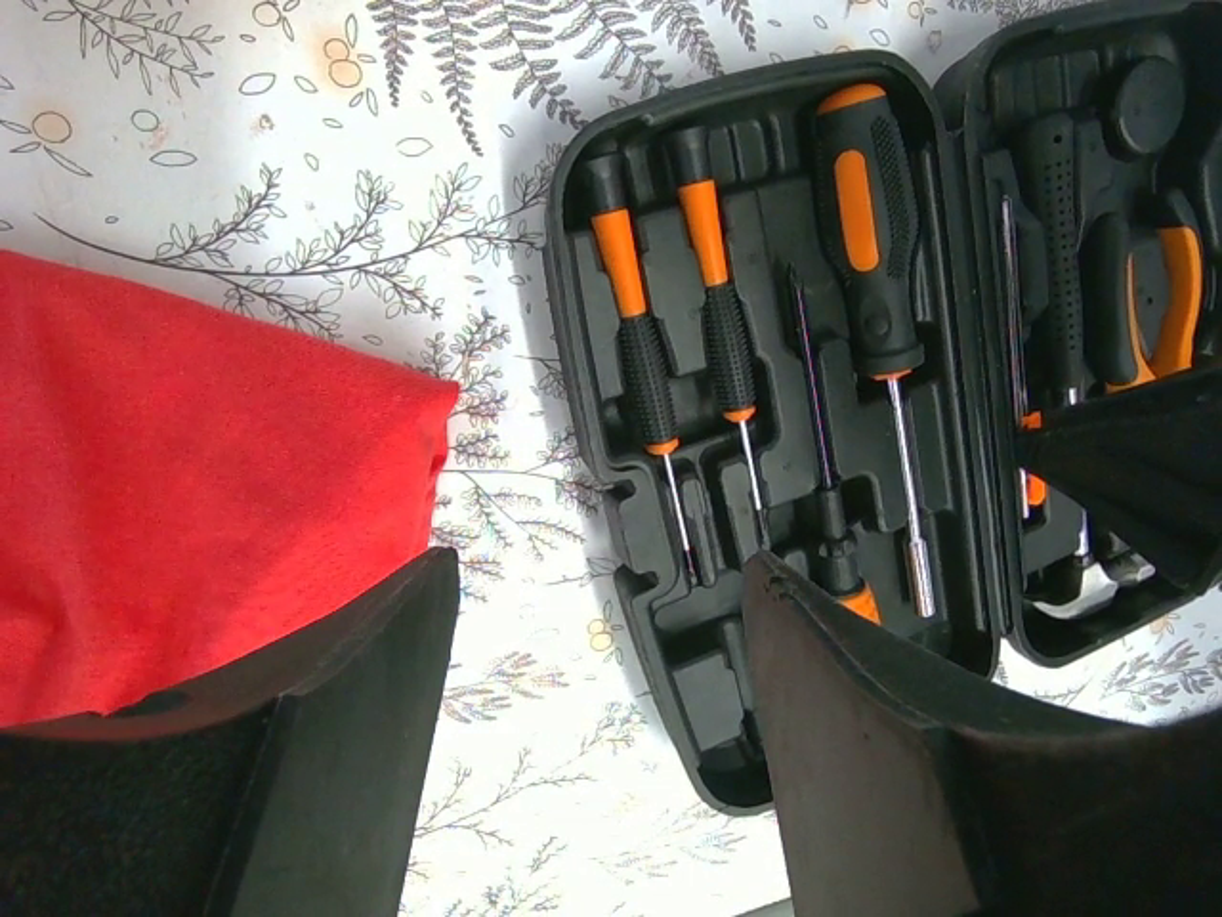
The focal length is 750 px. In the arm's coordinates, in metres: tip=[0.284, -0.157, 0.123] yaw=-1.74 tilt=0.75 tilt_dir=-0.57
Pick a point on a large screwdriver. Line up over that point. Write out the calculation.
Large screwdriver: pixel (867, 199)
Where the gripper would land: (490, 464)
Gap right in the picture ≈ 0.119 m
Gap up in the picture ≈ 0.087 m
Picture right, in the arm's axes = (cos(yaw), sin(yaw)) = (cos(-1.74), sin(-1.74)) = (-0.168, -0.986)
Picture up, in the arm's axes = (-sin(yaw), cos(yaw)) = (0.986, -0.168)
Move = gap right × picture right + gap up × picture up = 0.119 × (-0.168, -0.986) + 0.087 × (0.986, -0.168) = (0.066, -0.132) m
New position = tip + move = (0.284, -0.157) + (0.066, -0.132) = (0.350, -0.289) m
Distance to move = √(0.066² + (-0.132)²) = 0.148 m
Already lined up (within 0.02 m)? 0.148 ≥ 0.02, so no
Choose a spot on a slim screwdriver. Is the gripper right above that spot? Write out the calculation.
Slim screwdriver: pixel (728, 348)
Where the gripper would land: (490, 464)
Gap right in the picture ≈ 0.073 m
Gap up in the picture ≈ 0.039 m
Picture right, in the arm's axes = (cos(yaw), sin(yaw)) = (cos(-1.74), sin(-1.74)) = (-0.168, -0.986)
Picture up, in the arm's axes = (-sin(yaw), cos(yaw)) = (0.986, -0.168)
Move = gap right × picture right + gap up × picture up = 0.073 × (-0.168, -0.986) + 0.039 × (0.986, -0.168) = (0.026, -0.079) m
New position = tip + move = (0.284, -0.157) + (0.026, -0.079) = (0.310, -0.236) m
Distance to move = √(0.026² + (-0.079)²) = 0.083 m
Lined up (within 0.02 m)? 0.083 ≥ 0.02, so no
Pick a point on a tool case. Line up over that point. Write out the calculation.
Tool case: pixel (1066, 62)
Where the gripper would land: (490, 464)
Gap right in the picture ≈ 0.223 m
Gap up in the picture ≈ 0.147 m
Picture right, in the arm's axes = (cos(yaw), sin(yaw)) = (cos(-1.74), sin(-1.74)) = (-0.168, -0.986)
Picture up, in the arm's axes = (-sin(yaw), cos(yaw)) = (0.986, -0.168)
Move = gap right × picture right + gap up × picture up = 0.223 × (-0.168, -0.986) + 0.147 × (0.986, -0.168) = (0.107, -0.245) m
New position = tip + move = (0.284, -0.157) + (0.107, -0.245) = (0.391, -0.402) m
Distance to move = √(0.107² + (-0.245)²) = 0.267 m
Already lined up (within 0.02 m)? 0.267 ≥ 0.02, so no
